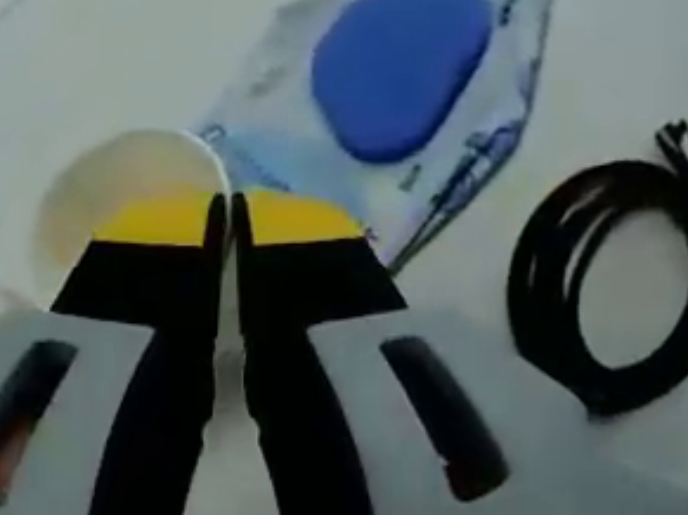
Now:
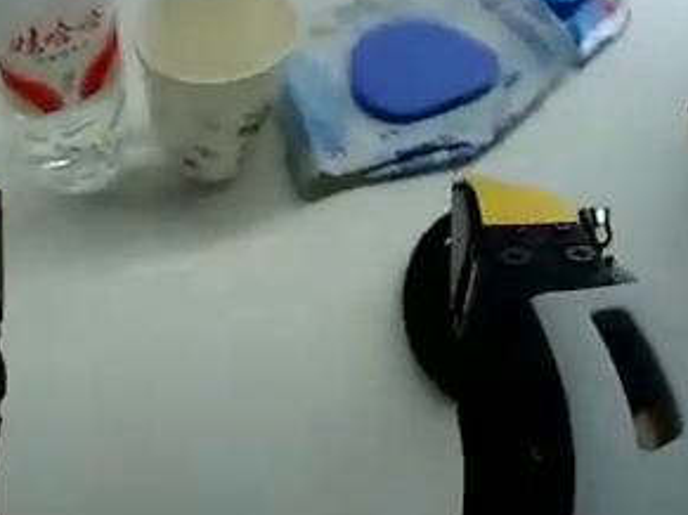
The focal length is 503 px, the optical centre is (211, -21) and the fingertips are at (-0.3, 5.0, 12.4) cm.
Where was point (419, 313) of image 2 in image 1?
[548, 358]
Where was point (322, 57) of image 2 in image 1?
[286, 118]
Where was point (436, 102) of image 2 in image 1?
[442, 97]
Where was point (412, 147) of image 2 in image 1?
[447, 178]
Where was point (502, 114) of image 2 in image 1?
[519, 66]
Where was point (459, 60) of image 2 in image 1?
[439, 20]
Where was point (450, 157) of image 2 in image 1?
[490, 161]
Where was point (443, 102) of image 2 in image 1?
[449, 92]
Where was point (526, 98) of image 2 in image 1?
[533, 26]
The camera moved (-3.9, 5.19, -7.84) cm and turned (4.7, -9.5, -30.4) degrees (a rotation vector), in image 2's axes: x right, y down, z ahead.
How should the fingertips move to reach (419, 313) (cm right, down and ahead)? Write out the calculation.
In image 1: (548, 358)
Lens distortion: too large to triangulate
Estimated depth ~ 15.9 cm
Right of the camera ~ 8.5 cm
Down from the camera ~ 13.6 cm
From the fingertips = (right, down, depth) - fingertips = (8.5, 13.6, 15.9) - (-0.3, 5.0, 12.4) = (8.8, 8.6, 3.5) cm
Between the fingers? no
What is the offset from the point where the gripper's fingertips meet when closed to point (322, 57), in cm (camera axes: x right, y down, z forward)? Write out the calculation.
In image 1: (286, 118)
Lens distortion: small
Without the rotation = (286, 118) rotated by (-4.7, 9.5, 30.4) degrees = (276, 209)
Parallax in y = 209 - 57 = 152 px
Pixels from centre = 209 - (-21) = 230 px
Depth = (focal length * move down - pixels from centre * move ahead) / parallax = (503 * 5.19 - 230 * (-7.84)) / 152 = (2610.57 - (-1803.2)) / 152 = 4413.77 / 152 = 29.0 cm
Right of the camera ~ 6.6 cm
Down from the camera ~ 4.6 cm
From the fingertips = (right, down, depth) - fingertips = (6.6, 4.6, 29.0) - (-0.3, 5.0, 12.4) = (6.9, -0.4, 16.6) cm
Between the fingers? no
